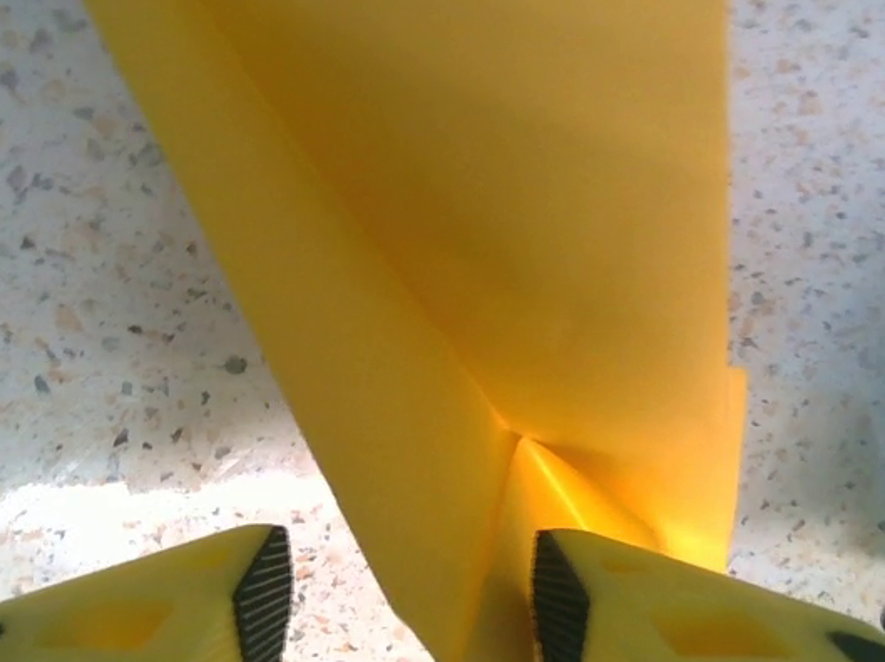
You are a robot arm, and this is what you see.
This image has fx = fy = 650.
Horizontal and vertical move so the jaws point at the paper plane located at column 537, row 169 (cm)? Right: 2.1 cm; up: 4.5 cm
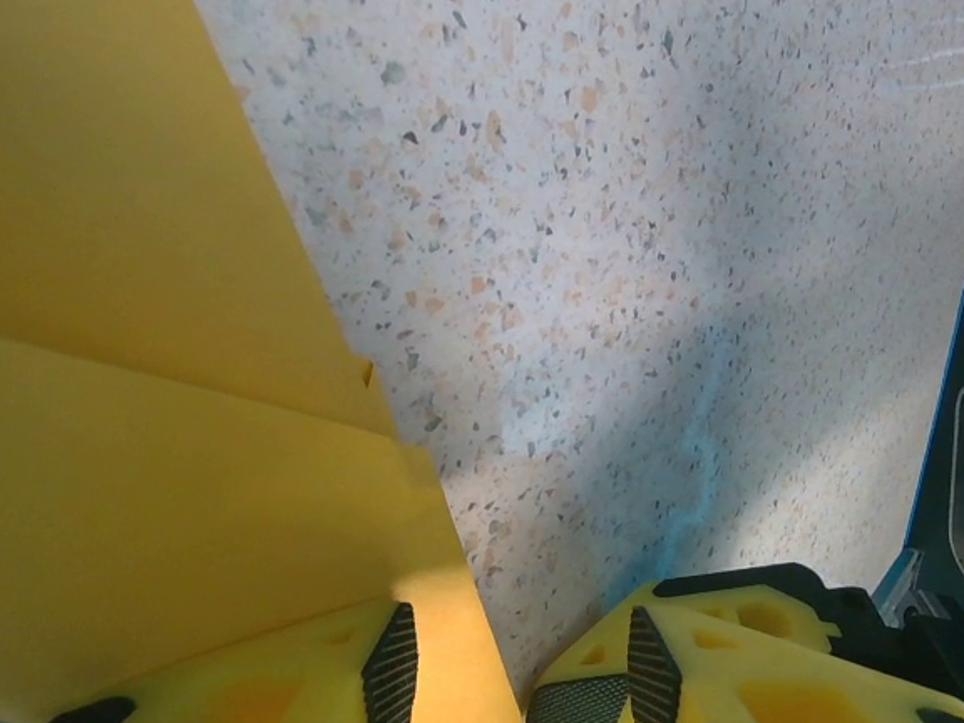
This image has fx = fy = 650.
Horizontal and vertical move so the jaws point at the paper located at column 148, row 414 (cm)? Left: 4.0 cm; up: 3.9 cm
